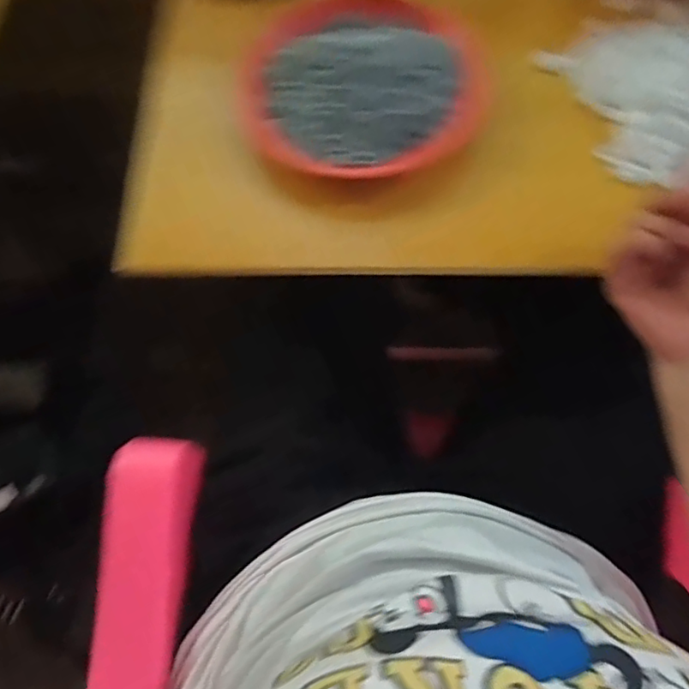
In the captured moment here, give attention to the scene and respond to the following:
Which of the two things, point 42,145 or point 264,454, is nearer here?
point 264,454

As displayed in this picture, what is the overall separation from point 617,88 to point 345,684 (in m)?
0.479

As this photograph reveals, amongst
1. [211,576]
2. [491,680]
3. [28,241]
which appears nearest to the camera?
[491,680]

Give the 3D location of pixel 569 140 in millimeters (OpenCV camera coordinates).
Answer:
(180, -163, 471)

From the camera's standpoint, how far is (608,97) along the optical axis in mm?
478

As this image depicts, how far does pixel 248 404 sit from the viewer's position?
0.532m

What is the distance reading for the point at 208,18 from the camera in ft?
1.727

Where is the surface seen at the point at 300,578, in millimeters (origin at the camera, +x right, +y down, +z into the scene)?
(-30, 159, 384)

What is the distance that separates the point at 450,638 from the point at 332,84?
1.305ft

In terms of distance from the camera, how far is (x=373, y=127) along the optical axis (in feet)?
1.514

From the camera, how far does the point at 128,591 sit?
1.334 feet

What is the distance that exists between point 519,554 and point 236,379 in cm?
28.5

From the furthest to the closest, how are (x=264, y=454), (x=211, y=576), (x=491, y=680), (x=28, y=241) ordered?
(x=28, y=241) > (x=264, y=454) > (x=211, y=576) > (x=491, y=680)

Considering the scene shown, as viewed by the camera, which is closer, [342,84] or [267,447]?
[342,84]

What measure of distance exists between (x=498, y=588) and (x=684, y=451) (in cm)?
15.9

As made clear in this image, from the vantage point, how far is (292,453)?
525 millimetres

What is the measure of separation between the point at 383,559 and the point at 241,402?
21.5 cm

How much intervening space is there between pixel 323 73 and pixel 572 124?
20.4cm

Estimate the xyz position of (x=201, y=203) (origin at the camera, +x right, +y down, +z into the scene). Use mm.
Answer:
(-118, -116, 485)

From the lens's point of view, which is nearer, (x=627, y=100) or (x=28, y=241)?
(x=627, y=100)

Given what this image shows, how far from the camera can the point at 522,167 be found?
476 millimetres

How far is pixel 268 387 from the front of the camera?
540 mm

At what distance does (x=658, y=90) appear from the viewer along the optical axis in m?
0.470
